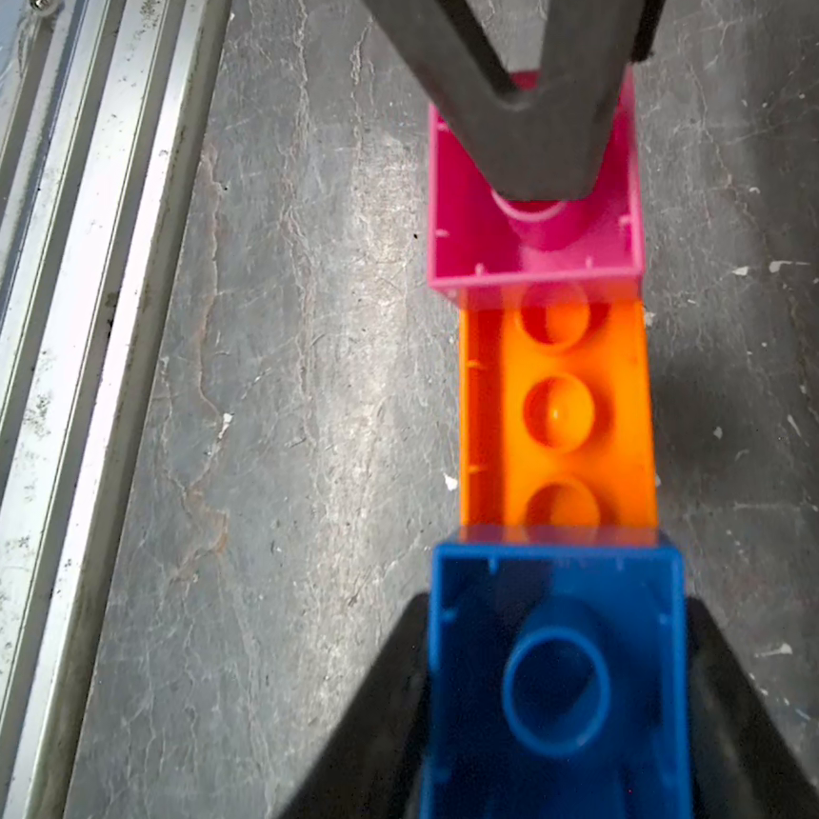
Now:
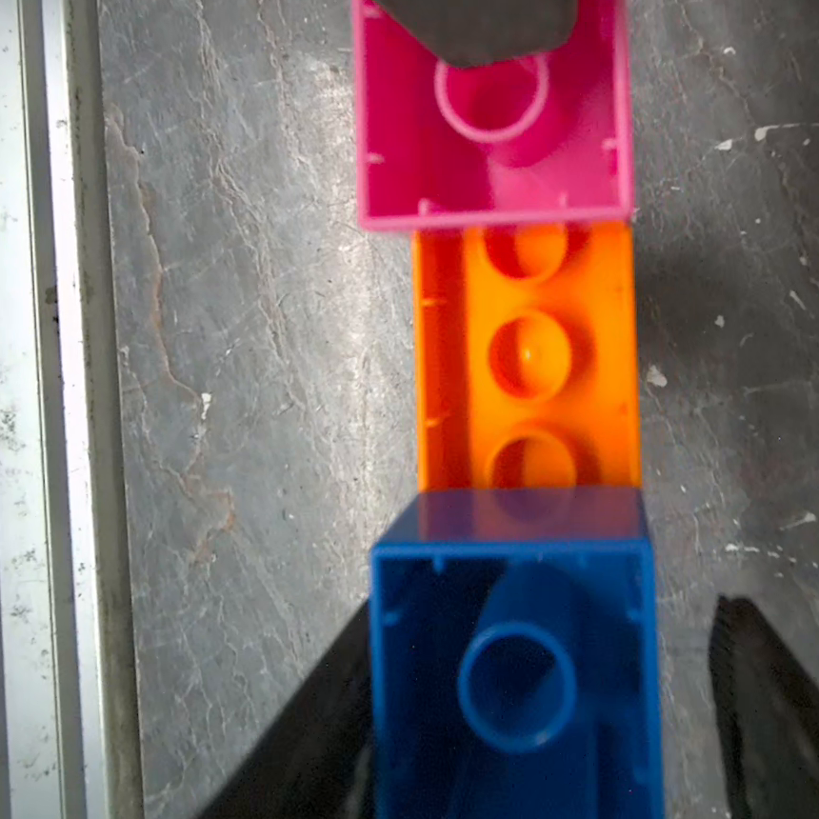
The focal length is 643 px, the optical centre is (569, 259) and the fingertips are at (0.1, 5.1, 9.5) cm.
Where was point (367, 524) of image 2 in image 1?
[350, 571]
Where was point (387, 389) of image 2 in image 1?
[395, 441]
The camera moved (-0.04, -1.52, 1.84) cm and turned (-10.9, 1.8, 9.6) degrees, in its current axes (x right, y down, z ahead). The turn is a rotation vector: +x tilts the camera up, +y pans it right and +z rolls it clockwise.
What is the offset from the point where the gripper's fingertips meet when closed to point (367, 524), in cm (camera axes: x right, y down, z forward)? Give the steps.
Same point in image 1: (350, 571)
Lens distortion: small
Corrected for the turn = (350, 571) rotated by (10.9, -1.8, -9.6) degrees = (386, 465)
Disparity in y = 465 − 524 = -59 px
Pixels from centre = 465 − 259 = 206 px
Depth = (focal length × move down − pixels from centre × move ahead) / disparity = (643 × (-1.52) − 206 × 1.84) / (-59) = (-977.36 − 379.04) / (-59) = -1356.4 / (-59) = 23.0 cm
Right of the camera ≈ -7.3 cm
Down from the camera ≈ 8.9 cm
From the fingertips = (right, down, depth) − fingertips = (-7.3, 8.9, 23.0) − (0.1, 5.1, 9.5) = (-7.4, 3.8, 13.5) cm
If I closed now, would that point be between the fingertips? no
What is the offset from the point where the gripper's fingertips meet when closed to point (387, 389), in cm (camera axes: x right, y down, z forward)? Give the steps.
Same point in image 1: (395, 441)
Lens distortion: small, but non-square pixels can throw off triangulation
Depth ≈ 22.7 cm
Right of the camera ≈ -6.4 cm
Down from the camera ≈ 4.3 cm
From the fingertips = (right, down, depth) − fingertips = (-6.4, 4.3, 22.7) − (0.1, 5.1, 9.5) = (-6.5, -0.8, 13.2) cm
If I closed now, would that point be between the fingertips? no
